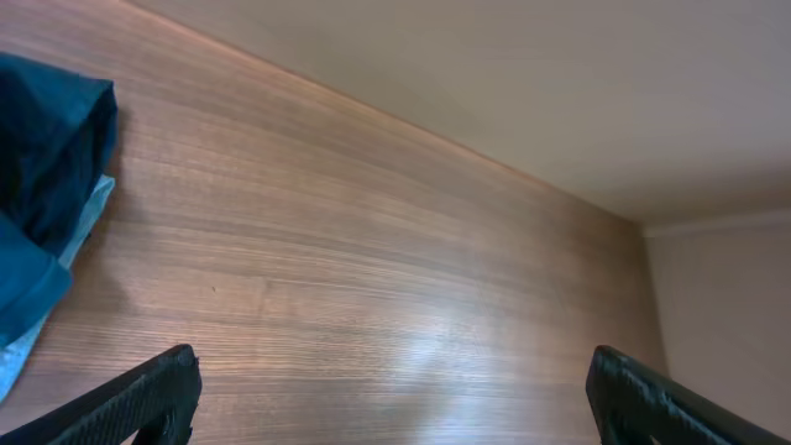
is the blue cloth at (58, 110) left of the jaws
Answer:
Yes.
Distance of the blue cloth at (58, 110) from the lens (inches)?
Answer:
12.5
